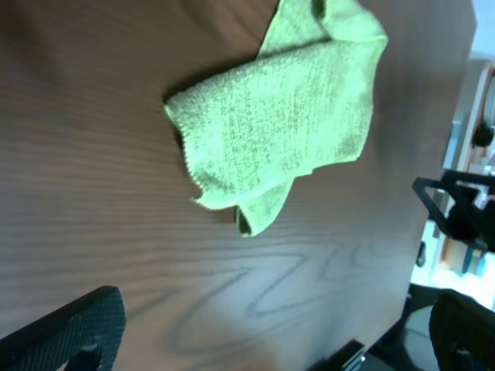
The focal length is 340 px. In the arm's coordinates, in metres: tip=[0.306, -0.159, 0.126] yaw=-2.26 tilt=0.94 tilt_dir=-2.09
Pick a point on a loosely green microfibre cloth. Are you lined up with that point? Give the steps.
Loosely green microfibre cloth: at (272, 119)
Where the gripper would land, going straight down: (62, 200)
Gap right in the picture ≈ 0.154 m
Gap up in the picture ≈ 0.030 m
Picture right, in the arm's axes = (cos(yaw), sin(yaw)) = (cos(-2.26), sin(-2.26)) = (-0.636, -0.772)
Picture up, in the arm's axes = (-sin(yaw), cos(yaw)) = (0.772, -0.636)
Move = gap right × picture right + gap up × picture up = 0.154 × (-0.636, -0.772) + 0.030 × (0.772, -0.636) = (-0.075, -0.138) m
Target = tip + move = (0.306, -0.159) + (-0.075, -0.138) = (0.231, -0.297) m
Distance to move = √((-0.075)² + (-0.138)²) = 0.157 m
Lined up (within 0.02 m)? 0.157 ≥ 0.02, so no
